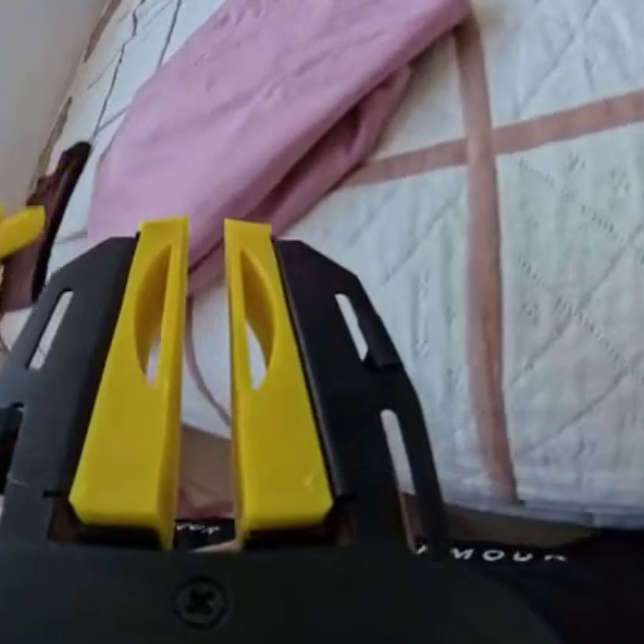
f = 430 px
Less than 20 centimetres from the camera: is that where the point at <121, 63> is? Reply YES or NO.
NO

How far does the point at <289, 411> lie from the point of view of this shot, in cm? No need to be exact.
8 centimetres

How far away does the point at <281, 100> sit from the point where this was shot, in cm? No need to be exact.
21 centimetres

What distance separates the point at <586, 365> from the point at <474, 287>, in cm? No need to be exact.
5 centimetres

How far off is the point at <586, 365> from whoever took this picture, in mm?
133 millimetres

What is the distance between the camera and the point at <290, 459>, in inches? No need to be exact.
3 inches

